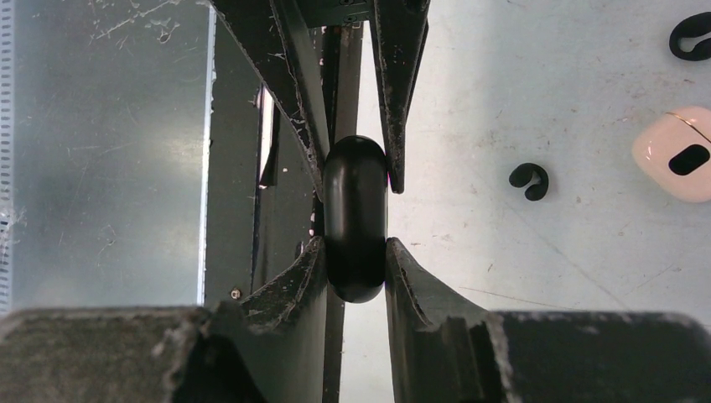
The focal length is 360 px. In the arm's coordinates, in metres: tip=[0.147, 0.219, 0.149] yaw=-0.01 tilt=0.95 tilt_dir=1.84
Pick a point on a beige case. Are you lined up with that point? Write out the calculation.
Beige case: at (680, 130)
Going straight down, the gripper lands at: (356, 245)
Error right in the image ~ 0.152 m
Error up in the image ~ 0.059 m
Image right, in the arm's axes = (cos(yaw), sin(yaw)) = (cos(-0.01), sin(-0.01)) = (1.000, -0.010)
Image up, in the arm's axes = (-sin(yaw), cos(yaw)) = (0.010, 1.000)
Move = error right * image right + error up * image up = 0.152 * (1.000, -0.010) + 0.059 * (0.010, 1.000) = (0.153, 0.057) m
Goal = tip + move = (0.147, 0.219) + (0.153, 0.057) = (0.300, 0.276) m
Length of the move = sqrt(0.153**2 + 0.057**2) = 0.163 m
Lined up (within 0.02 m)? 0.163 >= 0.02, so no
